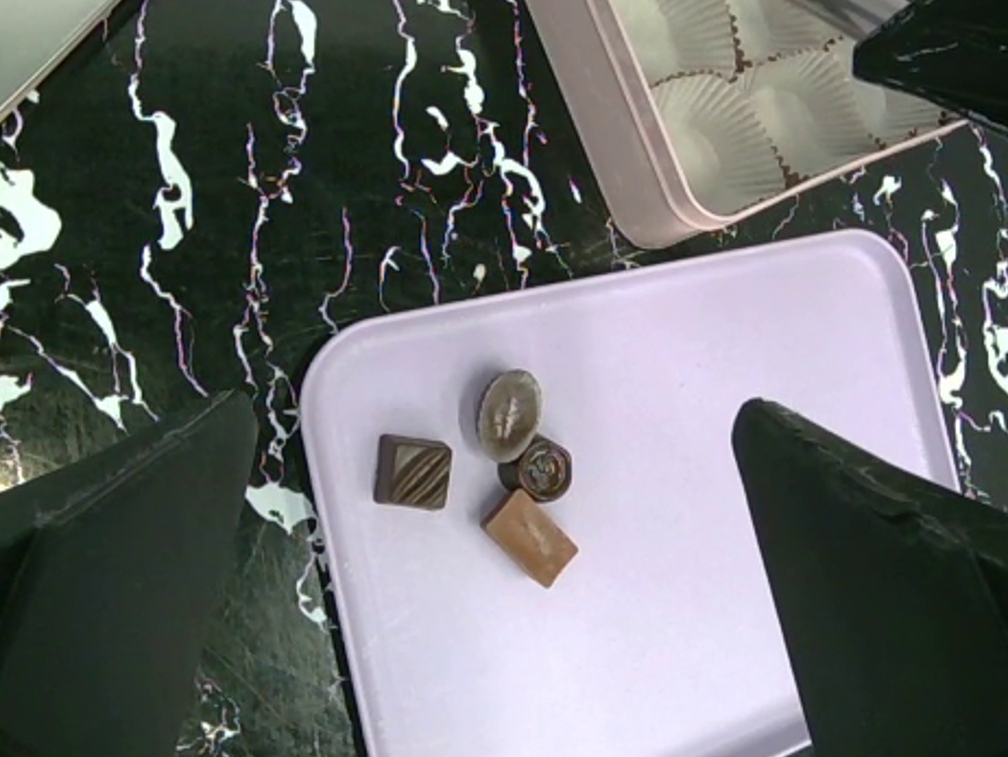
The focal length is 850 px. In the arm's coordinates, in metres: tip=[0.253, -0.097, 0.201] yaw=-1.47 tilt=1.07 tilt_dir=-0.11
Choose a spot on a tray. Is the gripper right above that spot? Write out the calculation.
Tray: at (601, 699)
Spot straight below the gripper: (321, 434)
Gap right in the image ≈ 0.121 m
Gap up in the image ≈ -0.108 m
Image right, in the arm's axes = (cos(yaw), sin(yaw)) = (cos(-1.47), sin(-1.47)) = (0.101, -0.995)
Image up, in the arm's axes = (-sin(yaw), cos(yaw)) = (0.995, 0.101)
Move = gap right · image right + gap up · image up = 0.121 · (0.101, -0.995) + (-0.108) · (0.995, 0.101) = (-0.095, -0.131) m
New position = tip + move = (0.253, -0.097) + (-0.095, -0.131) = (0.158, -0.228) m
Length of the move = √((-0.095)² + (-0.131)²) = 0.162 m
Lined up (within 0.02 m)? 0.162 ≥ 0.02, so no
